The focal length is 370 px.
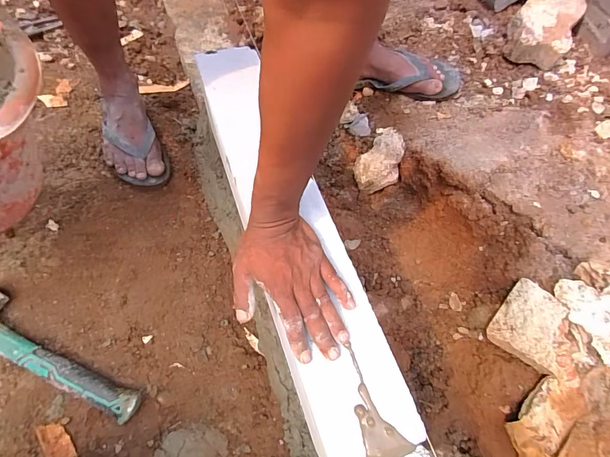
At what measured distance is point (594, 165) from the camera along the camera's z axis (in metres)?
0.65

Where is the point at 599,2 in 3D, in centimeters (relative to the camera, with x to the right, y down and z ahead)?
(60.2, -46.4, 75.0)

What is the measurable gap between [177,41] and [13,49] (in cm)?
59.5

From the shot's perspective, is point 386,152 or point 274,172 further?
point 386,152

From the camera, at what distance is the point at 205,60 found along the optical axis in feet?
1.91

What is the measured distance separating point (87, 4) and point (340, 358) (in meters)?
0.60

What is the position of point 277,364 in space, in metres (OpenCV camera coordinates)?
(-0.042, 0.203, 0.554)

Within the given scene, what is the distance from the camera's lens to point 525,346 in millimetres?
518

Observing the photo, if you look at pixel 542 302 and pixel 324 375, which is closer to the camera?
pixel 324 375

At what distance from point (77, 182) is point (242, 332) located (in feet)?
1.37

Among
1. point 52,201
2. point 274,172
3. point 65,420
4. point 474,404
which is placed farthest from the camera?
point 52,201

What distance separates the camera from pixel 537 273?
594mm

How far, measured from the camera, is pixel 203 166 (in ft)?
2.35

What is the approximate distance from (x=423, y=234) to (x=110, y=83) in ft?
2.09

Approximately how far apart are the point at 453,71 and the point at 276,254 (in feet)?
2.14

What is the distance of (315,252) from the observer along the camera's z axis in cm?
41.7

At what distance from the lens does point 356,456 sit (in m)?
0.35

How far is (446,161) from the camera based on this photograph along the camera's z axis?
2.125 ft

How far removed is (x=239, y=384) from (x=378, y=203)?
0.43 m

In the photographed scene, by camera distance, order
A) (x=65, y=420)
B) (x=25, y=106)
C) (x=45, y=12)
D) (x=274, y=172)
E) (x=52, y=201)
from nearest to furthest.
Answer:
1. (x=274, y=172)
2. (x=25, y=106)
3. (x=65, y=420)
4. (x=52, y=201)
5. (x=45, y=12)

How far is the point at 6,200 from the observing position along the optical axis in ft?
1.48

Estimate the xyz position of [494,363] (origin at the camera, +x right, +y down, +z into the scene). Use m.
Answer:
(0.286, 0.204, 0.562)

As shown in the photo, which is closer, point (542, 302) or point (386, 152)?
point (542, 302)
